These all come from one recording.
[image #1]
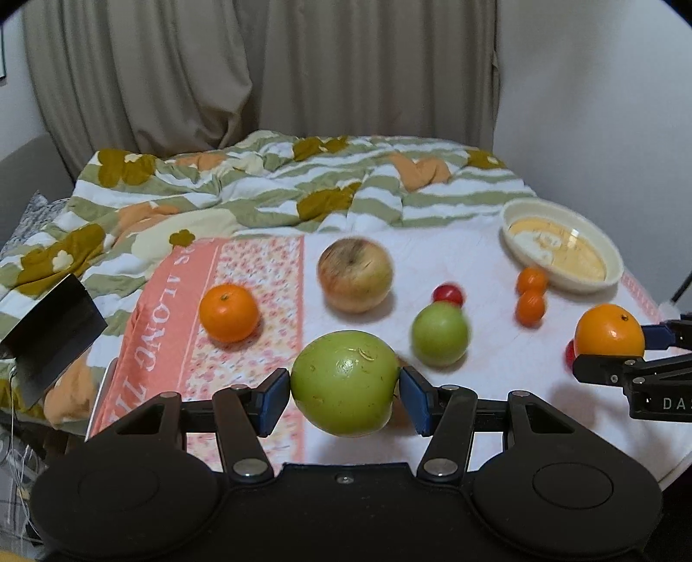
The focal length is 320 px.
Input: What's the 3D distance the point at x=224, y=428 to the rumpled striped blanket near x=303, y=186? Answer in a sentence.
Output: distance from the point at x=224, y=428 to the rumpled striped blanket near x=303, y=186 is roughly 92.2 cm
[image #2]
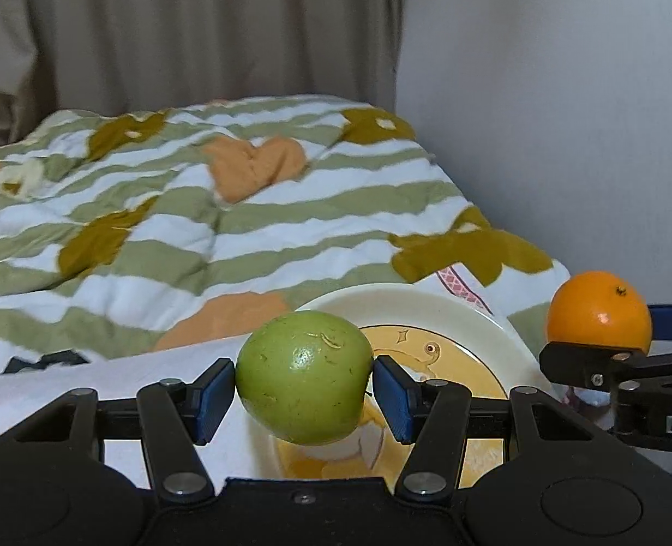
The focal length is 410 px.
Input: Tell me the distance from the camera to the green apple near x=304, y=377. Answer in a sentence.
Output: The distance between the lens and the green apple near x=304, y=377 is 12.9 cm.
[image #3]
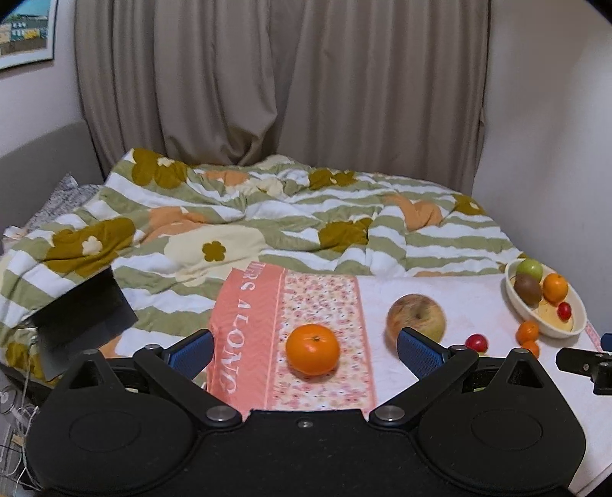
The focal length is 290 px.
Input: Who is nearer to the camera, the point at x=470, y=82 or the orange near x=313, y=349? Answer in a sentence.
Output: Out of the point at x=470, y=82 and the orange near x=313, y=349, closest to the camera is the orange near x=313, y=349.
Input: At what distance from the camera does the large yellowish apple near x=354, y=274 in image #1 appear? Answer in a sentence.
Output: The large yellowish apple near x=354, y=274 in image #1 lies at roughly 28.2 cm from the camera.
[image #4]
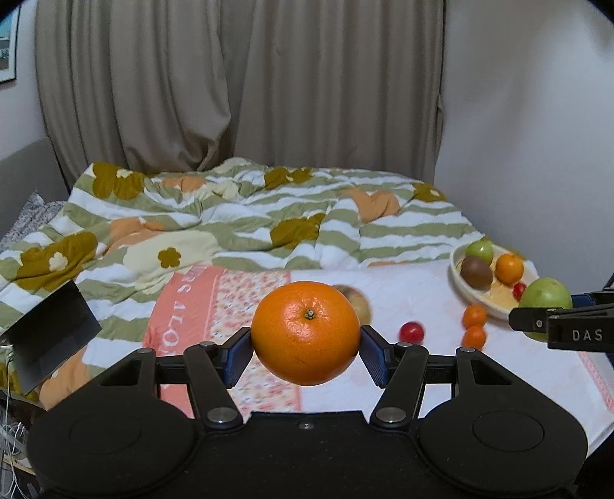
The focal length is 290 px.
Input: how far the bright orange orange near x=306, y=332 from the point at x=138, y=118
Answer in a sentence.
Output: The vector from the bright orange orange near x=306, y=332 to the point at x=138, y=118 has a length of 142.2 cm.
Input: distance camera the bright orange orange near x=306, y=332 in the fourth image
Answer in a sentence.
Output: The photo places the bright orange orange near x=306, y=332 in the fourth image at a depth of 12.7 cm.
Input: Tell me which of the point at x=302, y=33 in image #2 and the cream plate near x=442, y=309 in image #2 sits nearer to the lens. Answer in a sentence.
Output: Of the point at x=302, y=33 in image #2 and the cream plate near x=442, y=309 in image #2, the camera is closer to the cream plate near x=442, y=309 in image #2.
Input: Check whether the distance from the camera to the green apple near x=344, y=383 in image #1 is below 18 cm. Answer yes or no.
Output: yes
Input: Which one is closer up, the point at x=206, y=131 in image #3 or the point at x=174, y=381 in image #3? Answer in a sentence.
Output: For the point at x=206, y=131 in image #3 versus the point at x=174, y=381 in image #3, closer to the camera is the point at x=174, y=381 in image #3.
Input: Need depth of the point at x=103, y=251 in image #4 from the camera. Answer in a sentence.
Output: The photo places the point at x=103, y=251 in image #4 at a depth of 74.9 cm.
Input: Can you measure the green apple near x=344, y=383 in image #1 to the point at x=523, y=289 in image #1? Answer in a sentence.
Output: The distance separating the green apple near x=344, y=383 in image #1 and the point at x=523, y=289 in image #1 is roughly 27.8 cm.
